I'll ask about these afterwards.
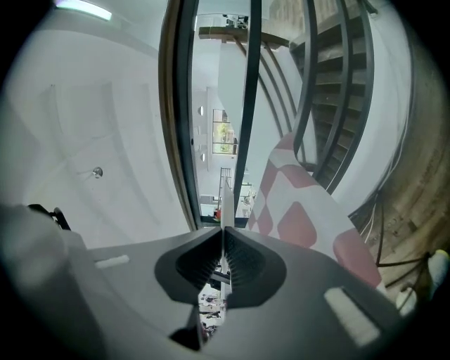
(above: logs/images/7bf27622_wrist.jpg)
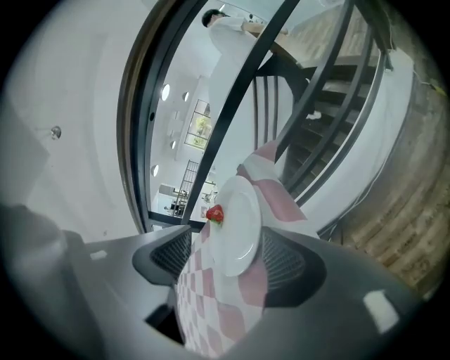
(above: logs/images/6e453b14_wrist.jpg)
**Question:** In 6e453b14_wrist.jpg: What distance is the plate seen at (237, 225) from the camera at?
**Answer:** 137 millimeters

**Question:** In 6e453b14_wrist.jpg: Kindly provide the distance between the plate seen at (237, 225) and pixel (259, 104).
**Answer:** 1855 millimeters

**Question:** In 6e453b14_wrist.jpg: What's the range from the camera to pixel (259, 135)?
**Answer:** 1751 millimeters

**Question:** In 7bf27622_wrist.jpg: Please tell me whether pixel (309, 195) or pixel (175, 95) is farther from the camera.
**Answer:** pixel (175, 95)

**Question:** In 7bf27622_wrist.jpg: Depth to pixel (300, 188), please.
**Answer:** 144 millimeters

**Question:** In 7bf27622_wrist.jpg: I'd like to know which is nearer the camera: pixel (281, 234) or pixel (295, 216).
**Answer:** pixel (295, 216)

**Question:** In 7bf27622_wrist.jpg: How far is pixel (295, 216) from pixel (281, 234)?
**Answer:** 56 millimeters

